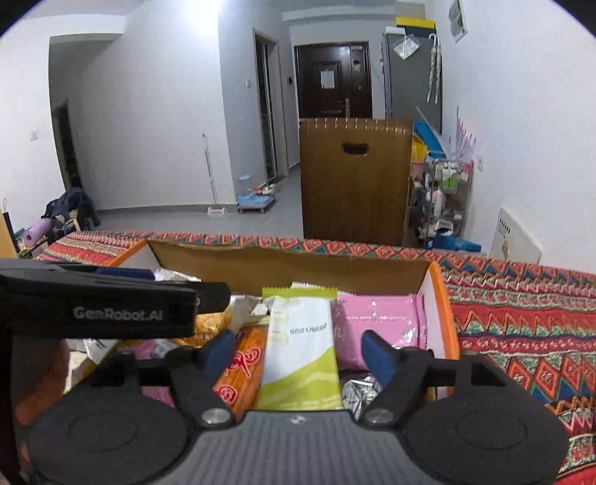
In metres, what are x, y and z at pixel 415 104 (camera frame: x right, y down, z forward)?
(1.094, -1.563, 2.123)

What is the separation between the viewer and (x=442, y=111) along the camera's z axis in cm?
205.3

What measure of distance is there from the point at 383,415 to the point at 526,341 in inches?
10.46

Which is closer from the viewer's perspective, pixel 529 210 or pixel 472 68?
pixel 529 210

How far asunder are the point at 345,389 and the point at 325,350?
3.3 cm

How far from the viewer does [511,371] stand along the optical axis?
0.610 ft

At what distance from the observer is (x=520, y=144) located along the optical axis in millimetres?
761

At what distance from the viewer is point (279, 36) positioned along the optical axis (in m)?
2.96

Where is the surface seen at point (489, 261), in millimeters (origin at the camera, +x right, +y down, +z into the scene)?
(280, -11, 340)

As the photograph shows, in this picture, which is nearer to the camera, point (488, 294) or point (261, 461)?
point (261, 461)

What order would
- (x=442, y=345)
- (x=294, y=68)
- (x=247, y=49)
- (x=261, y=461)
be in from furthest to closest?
(x=294, y=68), (x=247, y=49), (x=442, y=345), (x=261, y=461)

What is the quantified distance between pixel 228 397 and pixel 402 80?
282.1 centimetres

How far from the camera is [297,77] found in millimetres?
3698

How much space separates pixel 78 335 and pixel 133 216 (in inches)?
142.25

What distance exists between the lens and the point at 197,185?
268.8 centimetres

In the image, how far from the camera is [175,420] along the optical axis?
1.98 inches

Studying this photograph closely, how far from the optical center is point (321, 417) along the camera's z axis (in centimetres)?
5.6

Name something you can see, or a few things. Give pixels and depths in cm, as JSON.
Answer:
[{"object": "pink packet", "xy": [376, 321], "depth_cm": 20.5}, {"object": "orange packet", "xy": [246, 358], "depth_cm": 19.3}]
